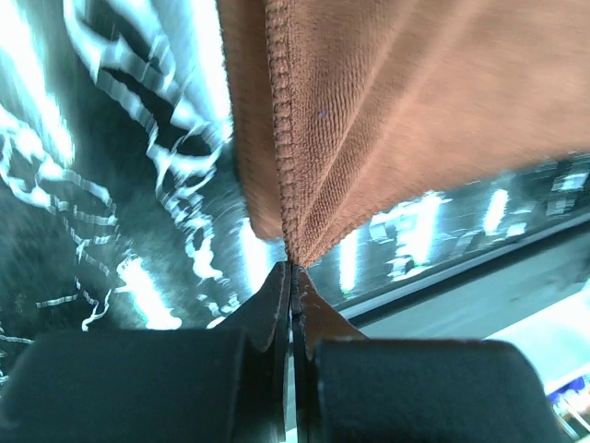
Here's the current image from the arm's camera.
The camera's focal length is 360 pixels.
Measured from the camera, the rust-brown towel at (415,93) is 16.6cm away.
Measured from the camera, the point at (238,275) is 19.4cm away.
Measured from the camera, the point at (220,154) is 14.8cm away.
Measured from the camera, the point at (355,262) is 22.9cm away.
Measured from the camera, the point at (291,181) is 15.8cm away.
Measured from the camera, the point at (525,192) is 26.0cm away.
